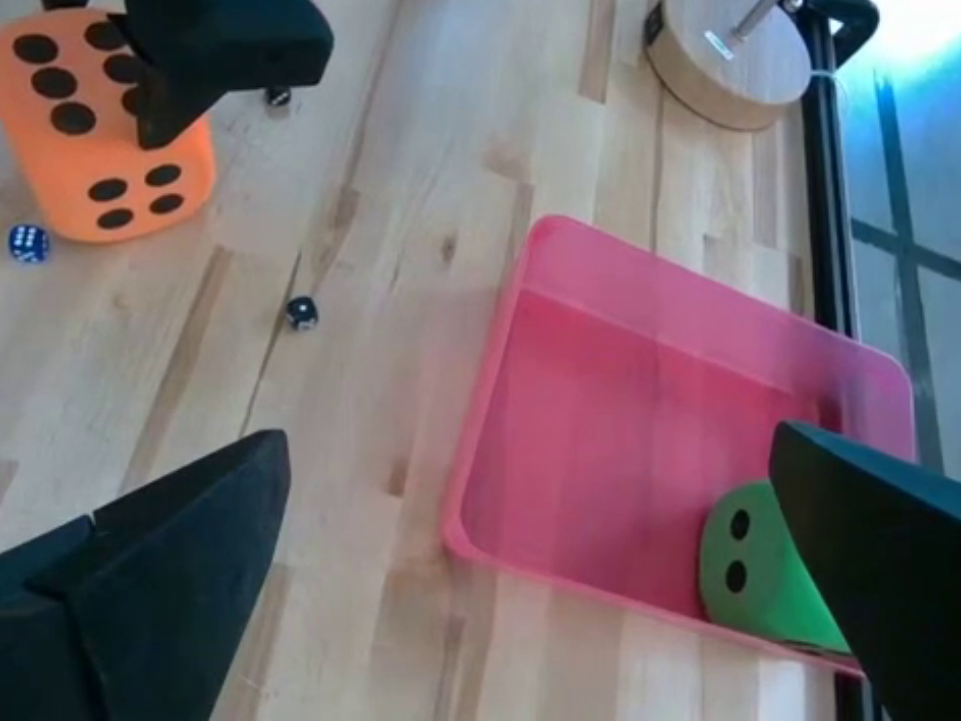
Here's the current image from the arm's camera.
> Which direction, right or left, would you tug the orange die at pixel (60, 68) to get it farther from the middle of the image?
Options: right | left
left
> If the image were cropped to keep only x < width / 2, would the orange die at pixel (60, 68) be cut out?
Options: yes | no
no
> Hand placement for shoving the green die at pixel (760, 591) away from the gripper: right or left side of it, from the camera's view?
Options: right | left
left
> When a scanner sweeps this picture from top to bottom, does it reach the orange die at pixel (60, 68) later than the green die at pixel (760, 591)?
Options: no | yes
no
